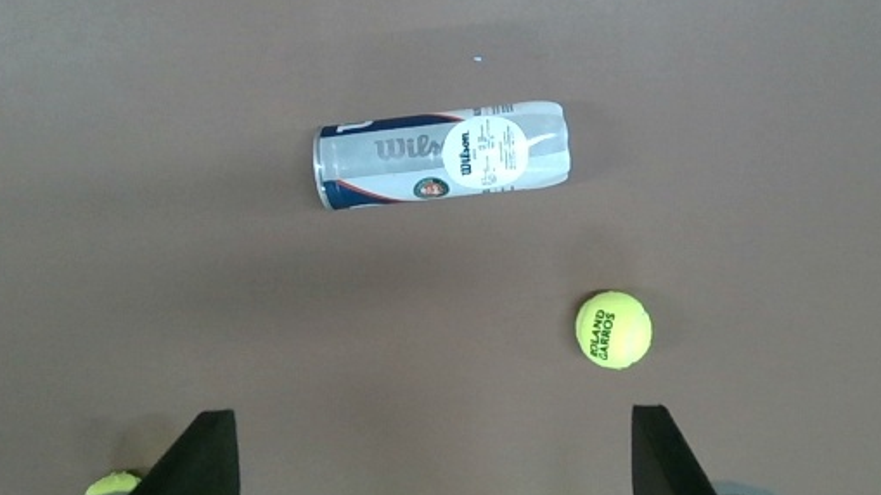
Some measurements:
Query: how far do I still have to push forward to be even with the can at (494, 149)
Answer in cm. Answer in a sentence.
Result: Ignoring sideways offset, the can at (494, 149) is ahead of the fingertips along the approach axis by 39.2 centimetres.
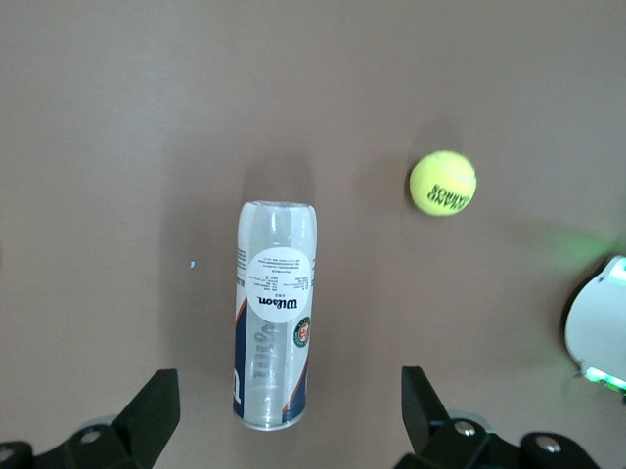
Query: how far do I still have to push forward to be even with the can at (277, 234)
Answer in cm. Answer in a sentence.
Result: Ignoring sideways offset, the can at (277, 234) is ahead of the fingertips along the approach axis by 17.5 centimetres.
